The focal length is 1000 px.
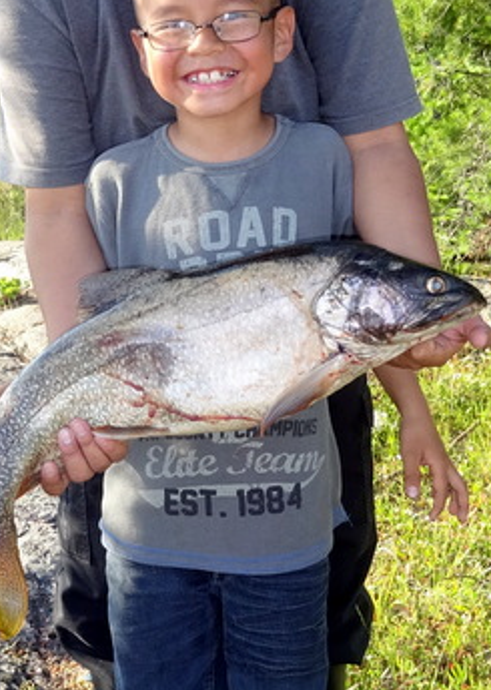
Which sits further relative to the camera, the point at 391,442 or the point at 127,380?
the point at 391,442

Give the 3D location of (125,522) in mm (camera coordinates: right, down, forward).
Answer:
(-258, 377, 2128)

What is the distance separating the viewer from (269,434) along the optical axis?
210cm

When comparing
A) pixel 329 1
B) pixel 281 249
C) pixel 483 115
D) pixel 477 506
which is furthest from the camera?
pixel 483 115

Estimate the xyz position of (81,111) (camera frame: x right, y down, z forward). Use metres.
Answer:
(-0.39, -0.55, 2.34)

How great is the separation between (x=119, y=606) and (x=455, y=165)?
5642 mm

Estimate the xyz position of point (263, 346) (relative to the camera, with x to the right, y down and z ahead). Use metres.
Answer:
(0.03, 0.00, 1.90)

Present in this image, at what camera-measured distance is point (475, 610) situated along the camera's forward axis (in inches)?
132

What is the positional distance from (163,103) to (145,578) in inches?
42.6

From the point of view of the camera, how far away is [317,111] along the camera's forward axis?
92.8 inches

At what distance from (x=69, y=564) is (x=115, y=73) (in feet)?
3.90

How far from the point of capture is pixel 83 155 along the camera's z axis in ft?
7.64

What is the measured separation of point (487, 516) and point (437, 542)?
307mm

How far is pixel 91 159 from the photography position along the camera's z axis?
92.3 inches

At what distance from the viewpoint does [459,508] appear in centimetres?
247

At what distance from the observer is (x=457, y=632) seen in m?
3.17

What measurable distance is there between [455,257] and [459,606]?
15.1 ft

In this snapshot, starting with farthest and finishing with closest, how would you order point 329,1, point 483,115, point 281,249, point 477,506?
point 483,115
point 477,506
point 329,1
point 281,249

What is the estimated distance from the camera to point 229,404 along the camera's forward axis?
193 centimetres

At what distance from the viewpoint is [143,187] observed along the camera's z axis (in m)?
2.13

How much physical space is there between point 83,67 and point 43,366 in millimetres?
785

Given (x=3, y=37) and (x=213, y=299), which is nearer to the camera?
(x=213, y=299)

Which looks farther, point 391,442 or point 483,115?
point 483,115
